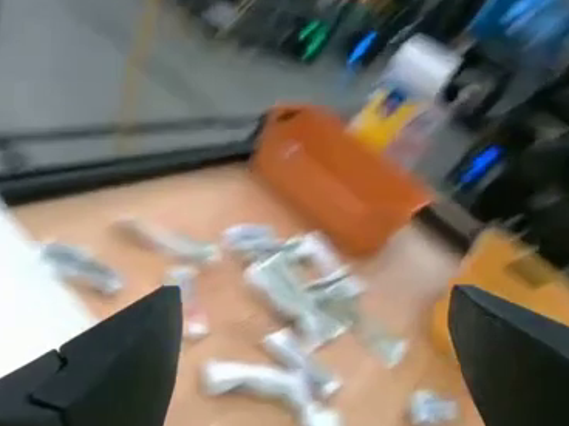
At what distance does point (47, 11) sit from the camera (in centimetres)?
279.6

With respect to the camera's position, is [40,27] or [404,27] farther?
[404,27]

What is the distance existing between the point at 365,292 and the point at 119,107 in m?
2.165

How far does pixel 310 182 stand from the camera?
0.553 m

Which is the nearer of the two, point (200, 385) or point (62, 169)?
point (200, 385)

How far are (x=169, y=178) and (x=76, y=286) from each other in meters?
0.184

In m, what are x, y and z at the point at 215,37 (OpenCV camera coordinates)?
(-0.582, -1.476, 4.192)

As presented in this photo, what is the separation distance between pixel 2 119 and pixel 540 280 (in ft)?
6.139

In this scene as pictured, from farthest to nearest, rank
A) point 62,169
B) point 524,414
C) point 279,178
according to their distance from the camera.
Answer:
point 279,178 > point 62,169 > point 524,414

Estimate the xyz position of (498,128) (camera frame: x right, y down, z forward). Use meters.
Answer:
(0.148, -0.059, 0.352)

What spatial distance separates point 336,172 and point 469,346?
0.578m

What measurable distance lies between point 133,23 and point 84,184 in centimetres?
337.6

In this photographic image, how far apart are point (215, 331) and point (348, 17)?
4462mm

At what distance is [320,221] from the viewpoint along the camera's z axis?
0.558 meters

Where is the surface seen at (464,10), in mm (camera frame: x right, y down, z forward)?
(381, -431, 1071)

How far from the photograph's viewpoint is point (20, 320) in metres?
0.272

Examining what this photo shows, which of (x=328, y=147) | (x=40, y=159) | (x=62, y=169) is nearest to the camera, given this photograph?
(x=62, y=169)

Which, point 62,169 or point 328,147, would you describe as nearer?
point 62,169

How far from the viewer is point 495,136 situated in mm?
356

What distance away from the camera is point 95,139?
2050mm

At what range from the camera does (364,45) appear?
448.7 centimetres

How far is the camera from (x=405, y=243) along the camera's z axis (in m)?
0.662

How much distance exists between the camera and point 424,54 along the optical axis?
62.2cm
